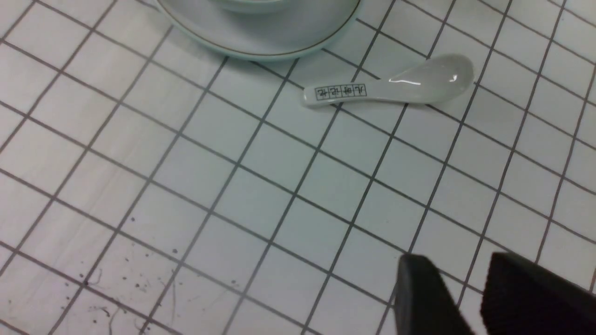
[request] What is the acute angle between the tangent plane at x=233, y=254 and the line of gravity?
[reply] 90°.
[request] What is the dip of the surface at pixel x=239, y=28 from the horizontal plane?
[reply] 8°.
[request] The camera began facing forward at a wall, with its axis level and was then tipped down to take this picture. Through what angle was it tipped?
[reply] 73°.
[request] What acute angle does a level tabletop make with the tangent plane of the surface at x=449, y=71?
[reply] 30°.
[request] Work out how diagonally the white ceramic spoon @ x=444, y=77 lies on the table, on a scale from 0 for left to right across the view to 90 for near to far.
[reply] 4°.
